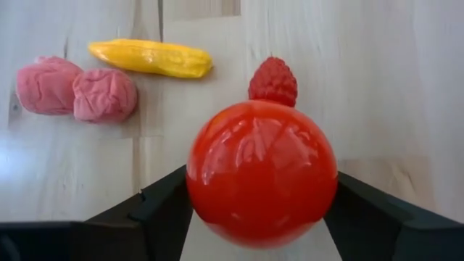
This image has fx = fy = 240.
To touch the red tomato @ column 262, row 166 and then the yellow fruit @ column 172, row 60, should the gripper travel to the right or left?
Left.
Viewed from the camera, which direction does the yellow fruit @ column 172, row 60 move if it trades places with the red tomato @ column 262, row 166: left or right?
Right.
